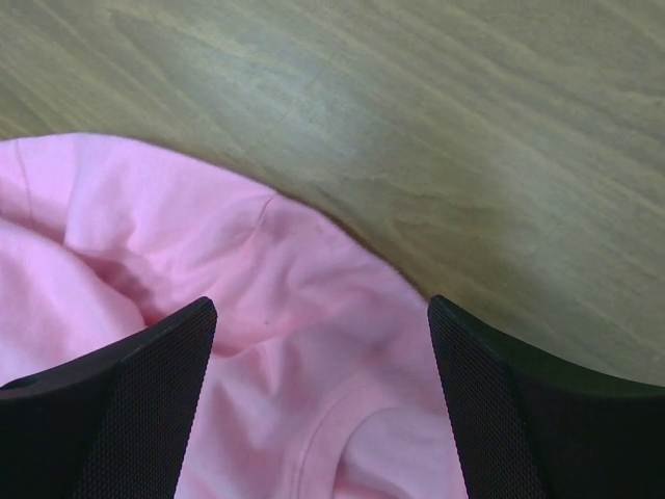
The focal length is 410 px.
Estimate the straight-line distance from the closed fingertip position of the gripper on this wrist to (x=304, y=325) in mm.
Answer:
48

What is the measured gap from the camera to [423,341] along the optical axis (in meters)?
0.186

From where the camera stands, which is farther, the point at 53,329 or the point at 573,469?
the point at 53,329

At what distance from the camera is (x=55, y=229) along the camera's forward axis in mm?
223

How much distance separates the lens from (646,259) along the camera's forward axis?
16.2 cm

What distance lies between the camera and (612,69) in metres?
0.156

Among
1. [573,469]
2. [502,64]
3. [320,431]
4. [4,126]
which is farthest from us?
[4,126]

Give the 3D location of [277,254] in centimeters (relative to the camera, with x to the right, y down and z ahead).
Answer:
(-2.7, 0.1, 19.7)

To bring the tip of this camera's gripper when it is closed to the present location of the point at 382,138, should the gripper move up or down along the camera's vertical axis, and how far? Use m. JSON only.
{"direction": "up", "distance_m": 0.069}

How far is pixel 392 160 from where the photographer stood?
18.0cm

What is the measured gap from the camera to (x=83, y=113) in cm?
21.5

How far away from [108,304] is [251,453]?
3.89 inches

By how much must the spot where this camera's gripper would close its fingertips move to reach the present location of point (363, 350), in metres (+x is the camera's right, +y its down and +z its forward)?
(0.018, 0.026, 0.041)

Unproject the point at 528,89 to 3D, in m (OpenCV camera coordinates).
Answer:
(0.078, -0.065, 0.164)

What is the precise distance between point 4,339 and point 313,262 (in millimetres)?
156

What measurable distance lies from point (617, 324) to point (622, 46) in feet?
0.359

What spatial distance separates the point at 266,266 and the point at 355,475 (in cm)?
10.6

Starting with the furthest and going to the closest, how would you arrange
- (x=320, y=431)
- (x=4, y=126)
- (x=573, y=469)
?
(x=4, y=126) → (x=320, y=431) → (x=573, y=469)

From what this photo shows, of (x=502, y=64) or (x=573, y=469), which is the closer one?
(x=573, y=469)

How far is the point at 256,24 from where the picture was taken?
0.186 metres

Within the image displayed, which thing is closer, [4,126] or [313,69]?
[313,69]

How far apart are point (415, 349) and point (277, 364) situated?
0.063 meters

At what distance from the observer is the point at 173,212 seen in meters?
0.205

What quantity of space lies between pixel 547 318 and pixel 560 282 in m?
0.017

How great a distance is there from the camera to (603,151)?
16.1cm

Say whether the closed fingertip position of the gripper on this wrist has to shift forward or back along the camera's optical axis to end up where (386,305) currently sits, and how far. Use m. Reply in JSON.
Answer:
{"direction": "forward", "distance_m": 0.039}

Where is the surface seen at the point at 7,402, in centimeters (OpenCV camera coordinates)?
(-4.7, 2.1, 5.8)
